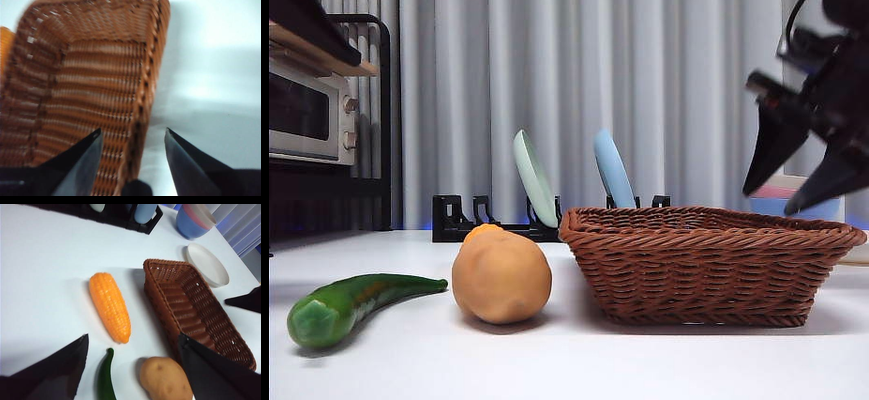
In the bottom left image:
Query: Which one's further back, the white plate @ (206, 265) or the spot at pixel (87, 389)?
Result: the white plate @ (206, 265)
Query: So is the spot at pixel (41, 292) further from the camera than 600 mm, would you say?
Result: no
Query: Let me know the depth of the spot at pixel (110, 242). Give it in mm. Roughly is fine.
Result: roughly 498 mm
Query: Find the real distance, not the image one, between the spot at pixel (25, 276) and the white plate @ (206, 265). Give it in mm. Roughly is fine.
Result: roughly 619 mm
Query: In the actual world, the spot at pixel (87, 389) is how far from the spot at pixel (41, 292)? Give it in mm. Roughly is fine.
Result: roughly 175 mm
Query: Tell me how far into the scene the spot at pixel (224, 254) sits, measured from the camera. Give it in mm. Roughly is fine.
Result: roughly 909 mm
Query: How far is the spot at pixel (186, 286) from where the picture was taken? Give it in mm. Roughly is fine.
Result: roughly 512 mm
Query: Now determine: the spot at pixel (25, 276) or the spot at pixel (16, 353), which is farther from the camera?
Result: the spot at pixel (25, 276)
